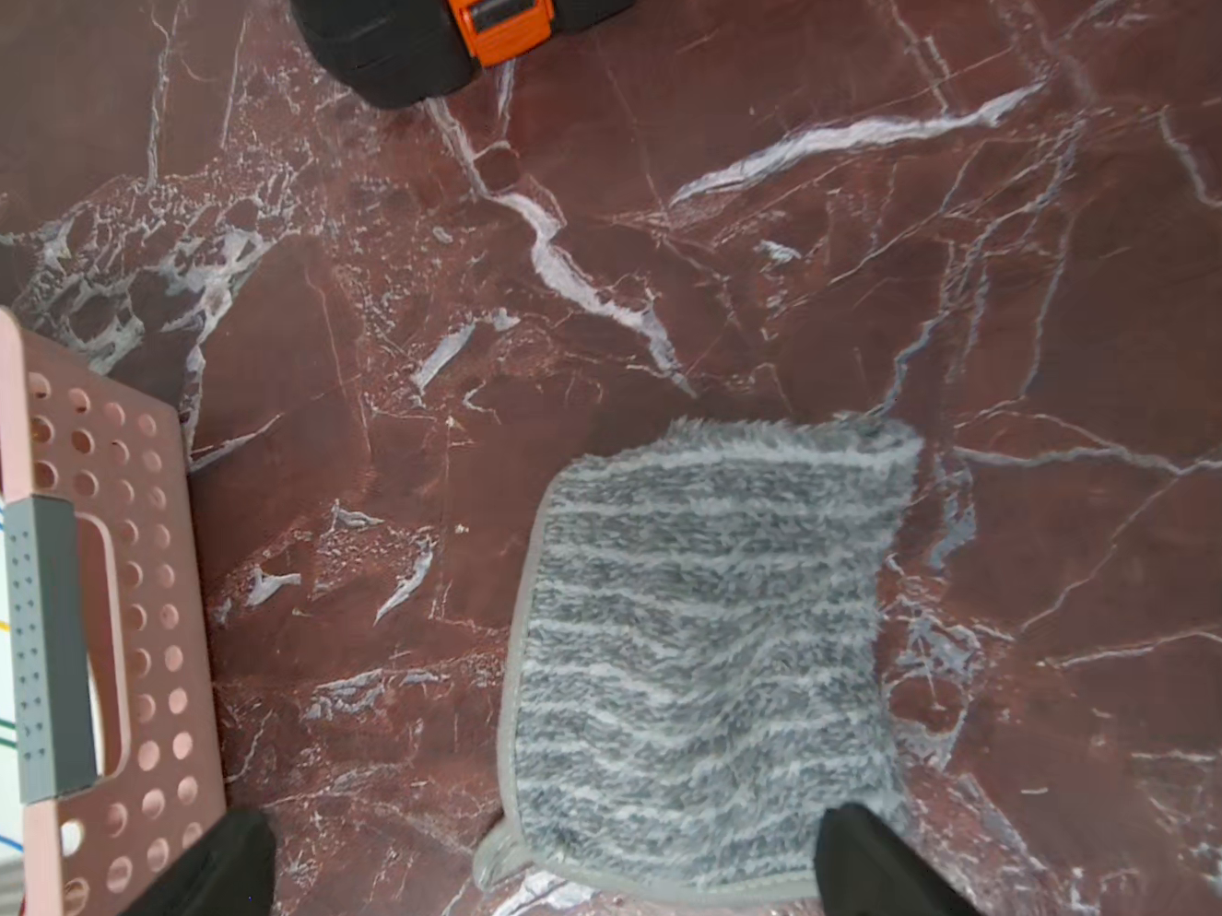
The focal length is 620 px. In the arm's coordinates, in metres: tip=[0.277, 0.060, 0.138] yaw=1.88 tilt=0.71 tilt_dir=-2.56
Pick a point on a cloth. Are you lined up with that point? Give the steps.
Cloth: at (708, 654)
Going straight down, the gripper lands at: (618, 735)
Offset right in the image ~ 0.026 m
Offset up in the image ~ 0.023 m
Image right, in the arm's axes = (cos(yaw), sin(yaw)) = (cos(1.88), sin(1.88)) = (-0.304, 0.953)
Image up, in the arm's axes = (-sin(yaw), cos(yaw)) = (-0.953, -0.304)
Move = offset right * image right + offset up * image up = 0.026 * (-0.304, 0.953) + 0.023 * (-0.953, -0.304) = (-0.030, 0.018) m
Target = tip + move = (0.277, 0.060) + (-0.030, 0.018) = (0.247, 0.078) m
Distance to move = sqrt((-0.030)**2 + 0.018**2) = 0.035 m
Lined up (within 0.02 m)? 0.035 >= 0.02, so no
